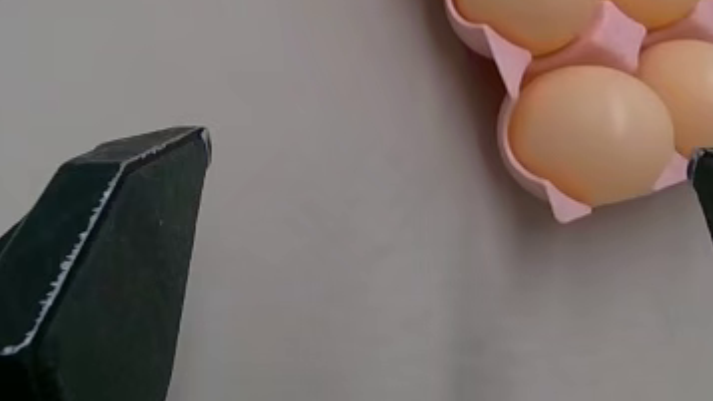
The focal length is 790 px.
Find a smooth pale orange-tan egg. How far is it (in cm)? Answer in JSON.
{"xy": [592, 128], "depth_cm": 20.6}
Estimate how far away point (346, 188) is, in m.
0.203
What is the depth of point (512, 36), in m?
0.218
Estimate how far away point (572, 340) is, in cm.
21.2
